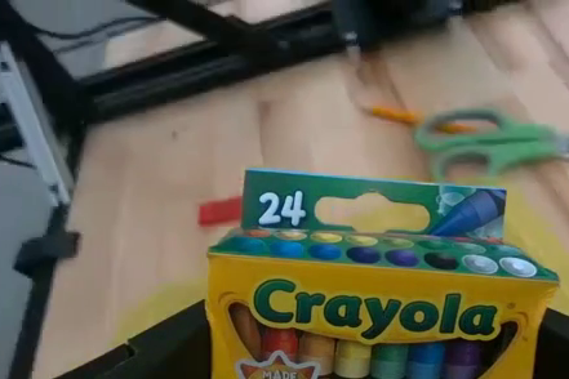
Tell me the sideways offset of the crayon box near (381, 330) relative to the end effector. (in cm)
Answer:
0.1 centimeters right.
